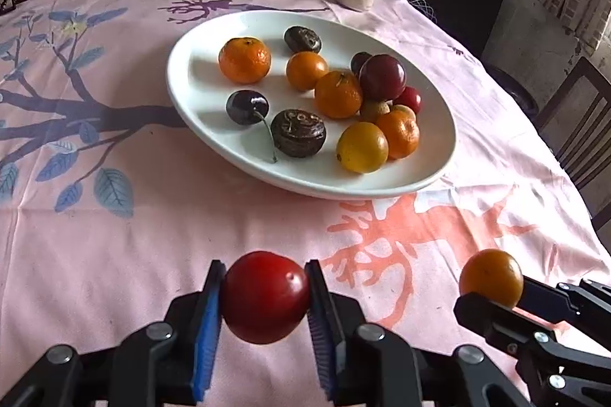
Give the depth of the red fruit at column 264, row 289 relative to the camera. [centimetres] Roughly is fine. around 10 centimetres
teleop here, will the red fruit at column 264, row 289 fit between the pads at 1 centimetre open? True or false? false
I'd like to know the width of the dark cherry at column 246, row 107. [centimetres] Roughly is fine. around 3 centimetres
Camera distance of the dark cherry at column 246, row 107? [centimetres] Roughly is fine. around 24 centimetres
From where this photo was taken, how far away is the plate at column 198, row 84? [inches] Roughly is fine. around 11 inches
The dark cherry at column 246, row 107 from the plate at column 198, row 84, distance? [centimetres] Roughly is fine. around 6 centimetres
